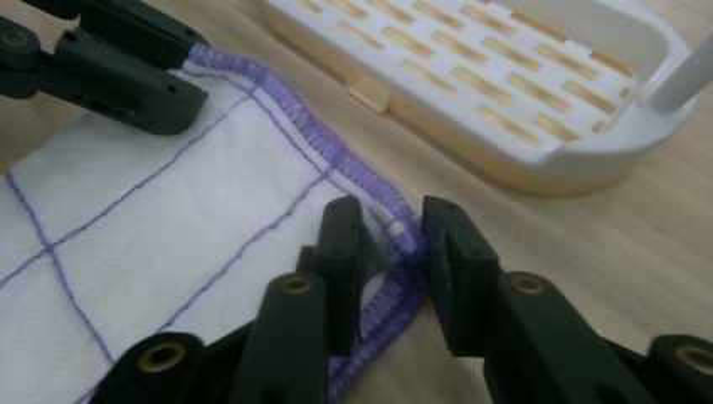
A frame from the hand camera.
Q: Compared with the spot at pixel (147, 78), is the spot at pixel (273, 22) farther from the camera?
[a] No
[b] Yes
A: b
Q: Give me the range from the camera to the spot at pixel (333, 47).
[a] 3 inches
[b] 5 inches
[c] 2 inches
[d] 1 inch
A: b
Q: which one closer to camera, the spot at pixel (476, 349) or the spot at pixel (86, 236)?
[a] the spot at pixel (476, 349)
[b] the spot at pixel (86, 236)
A: a
Q: Work out how far the spot at pixel (601, 202) is from the spot at pixel (333, 47).
[a] 4 inches
[b] 15 inches
[c] 8 inches
A: a
Q: Which one's nearer, the spot at pixel (601, 202) or the spot at pixel (39, 145)?
[a] the spot at pixel (39, 145)
[b] the spot at pixel (601, 202)
A: b
